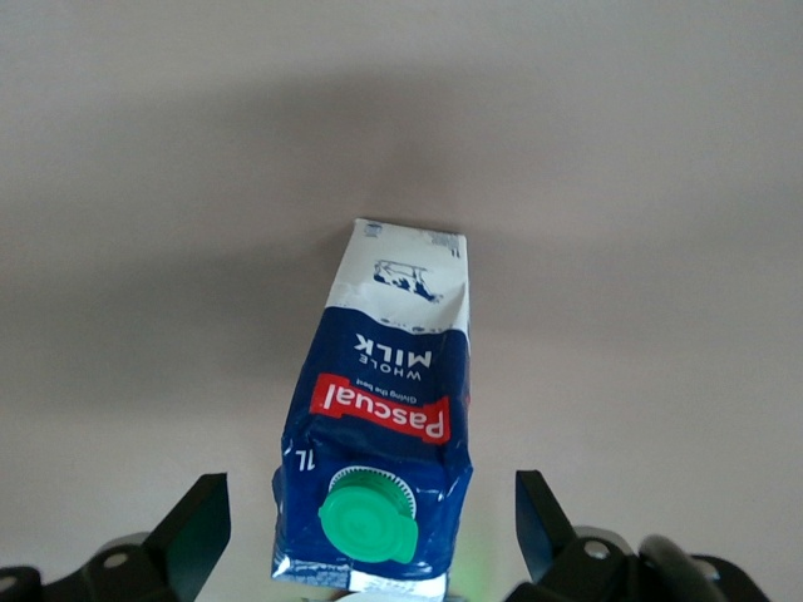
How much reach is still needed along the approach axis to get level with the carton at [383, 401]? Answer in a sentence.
To be level with the carton at [383, 401], the gripper must still advance 3.1cm.
